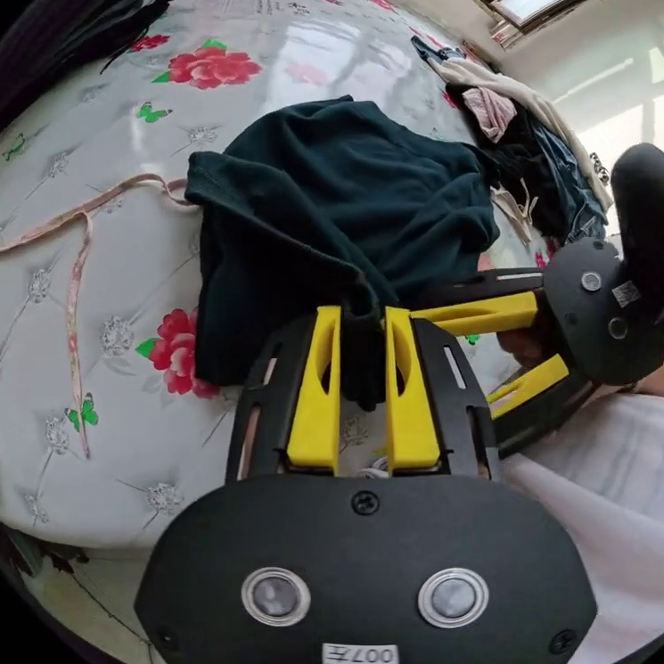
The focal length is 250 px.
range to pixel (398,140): 12.6 inches
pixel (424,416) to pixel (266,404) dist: 2.0 inches
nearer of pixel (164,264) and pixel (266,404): Pixel (266,404)
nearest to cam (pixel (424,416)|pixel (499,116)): Pixel (424,416)
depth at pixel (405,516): 1.8 inches
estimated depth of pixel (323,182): 10.1 inches
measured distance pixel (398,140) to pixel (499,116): 17.5 inches
